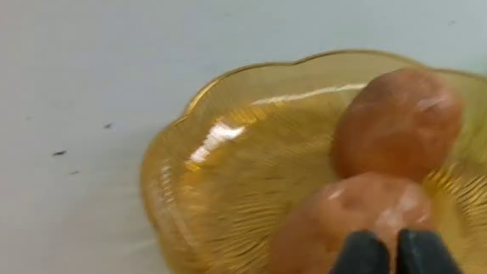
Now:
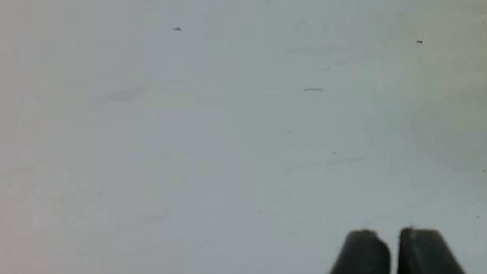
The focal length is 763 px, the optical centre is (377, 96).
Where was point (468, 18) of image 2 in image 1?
[115, 250]
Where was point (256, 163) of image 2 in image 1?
out of view
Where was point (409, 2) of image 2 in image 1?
[56, 243]
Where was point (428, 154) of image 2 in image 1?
out of view
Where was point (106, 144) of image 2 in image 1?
out of view
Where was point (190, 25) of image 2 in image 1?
out of view
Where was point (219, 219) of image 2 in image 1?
out of view
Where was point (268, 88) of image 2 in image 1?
out of view
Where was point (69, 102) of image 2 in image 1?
out of view
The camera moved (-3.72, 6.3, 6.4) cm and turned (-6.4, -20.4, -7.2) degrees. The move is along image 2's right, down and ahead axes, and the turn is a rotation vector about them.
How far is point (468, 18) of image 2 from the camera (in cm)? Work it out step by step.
Same point in image 1: (115, 250)
Lens distortion: small
With the camera's turn undone = (115, 250) rotated by (6.4, 20.4, 7.2) degrees = (387, 141)
Disparity in y = 141 - 18 = 123 px
Pixels from centre = 141 - 96 = 45 px
Depth = (focal length * move down - pixels from centre * move ahead) / disparity = (763 * 6.3 - 45 * 6.4) / 123 = (4806.9 - 288) / 123 = 4518.9 / 123 = 36.7 cm
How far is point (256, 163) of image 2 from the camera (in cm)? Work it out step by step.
Same point in image 1: out of view, so can't triangulate
Estimated depth ~ 29.6 cm
